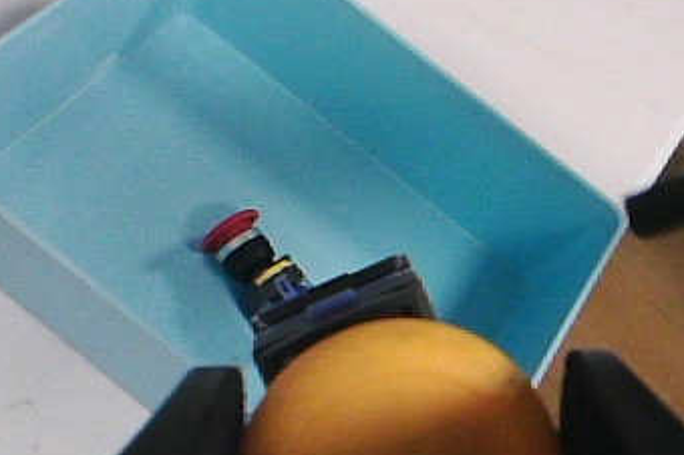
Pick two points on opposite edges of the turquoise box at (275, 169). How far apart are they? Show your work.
Real size ≈ 24.5 cm
Edges: (114, 377), (386, 28)
Apparent size = sqrt((386 - 114)^2 + (377 - 28)^2) = 442 px
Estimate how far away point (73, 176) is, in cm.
56.3
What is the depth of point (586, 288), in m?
0.54
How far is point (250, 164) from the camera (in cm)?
61.2
